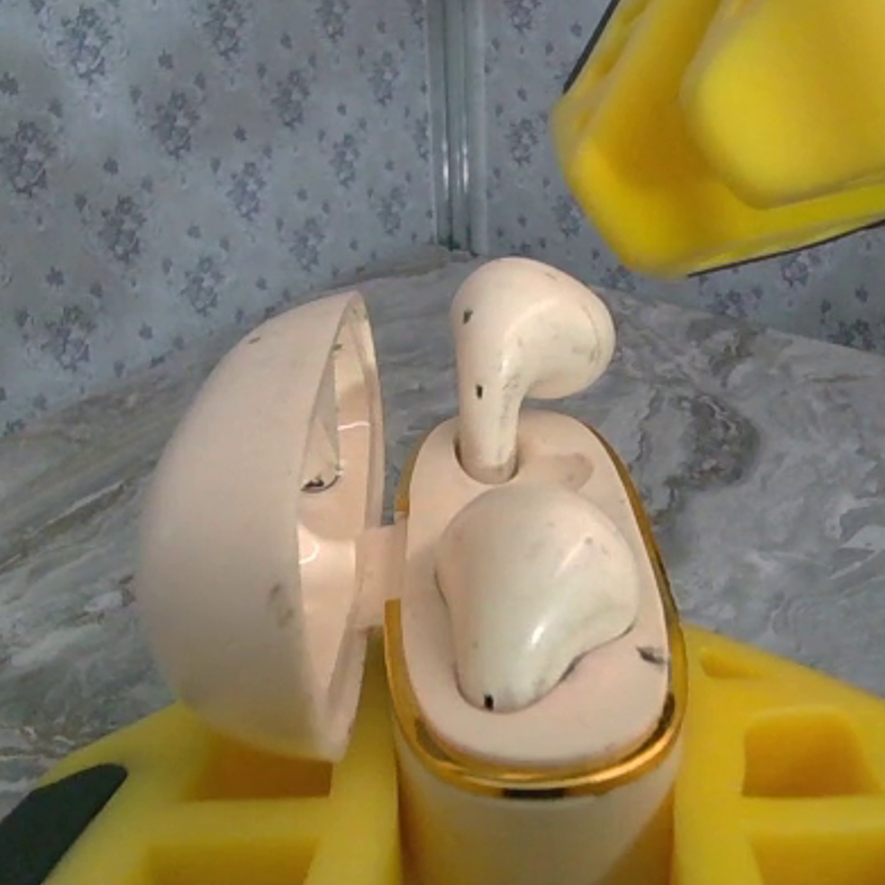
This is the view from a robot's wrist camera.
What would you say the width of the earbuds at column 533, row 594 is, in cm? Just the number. 1.6
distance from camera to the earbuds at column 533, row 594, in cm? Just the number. 6.8
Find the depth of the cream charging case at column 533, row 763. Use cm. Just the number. 6.1
